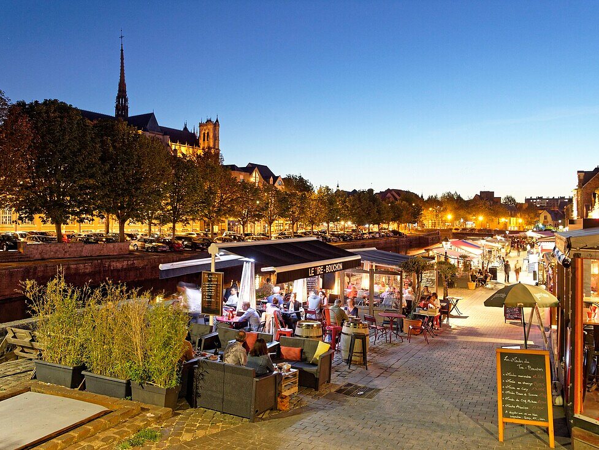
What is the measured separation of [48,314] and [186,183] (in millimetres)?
44156

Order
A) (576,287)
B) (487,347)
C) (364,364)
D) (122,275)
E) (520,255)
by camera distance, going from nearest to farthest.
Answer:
(576,287) < (364,364) < (487,347) < (122,275) < (520,255)

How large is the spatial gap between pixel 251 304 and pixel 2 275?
1851 cm

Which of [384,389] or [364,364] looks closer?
[384,389]

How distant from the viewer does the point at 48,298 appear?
28.6ft

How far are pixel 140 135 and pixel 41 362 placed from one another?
1567 inches

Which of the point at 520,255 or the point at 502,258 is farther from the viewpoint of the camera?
the point at 520,255

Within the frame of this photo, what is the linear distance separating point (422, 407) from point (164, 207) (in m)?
44.6

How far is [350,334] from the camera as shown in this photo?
1111cm

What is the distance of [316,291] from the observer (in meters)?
17.8

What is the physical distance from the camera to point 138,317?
25.2 feet

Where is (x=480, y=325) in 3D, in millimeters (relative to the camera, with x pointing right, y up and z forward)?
(6467, -3562, 17408)

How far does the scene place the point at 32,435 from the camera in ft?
20.2

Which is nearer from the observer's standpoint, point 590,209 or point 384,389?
point 384,389

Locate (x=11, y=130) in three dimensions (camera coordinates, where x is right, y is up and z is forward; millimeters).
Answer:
(-18986, 6234, 32795)

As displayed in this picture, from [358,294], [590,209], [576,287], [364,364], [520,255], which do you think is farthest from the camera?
[520,255]

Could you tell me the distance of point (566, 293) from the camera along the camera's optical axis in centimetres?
780

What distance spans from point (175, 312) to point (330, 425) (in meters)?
3.00

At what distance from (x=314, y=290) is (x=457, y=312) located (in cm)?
592

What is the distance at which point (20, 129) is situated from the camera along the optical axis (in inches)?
1302

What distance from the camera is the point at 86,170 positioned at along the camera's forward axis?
37843 mm

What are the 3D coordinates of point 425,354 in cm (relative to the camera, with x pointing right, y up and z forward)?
(322, -330, 1247)

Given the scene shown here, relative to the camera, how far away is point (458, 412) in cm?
783
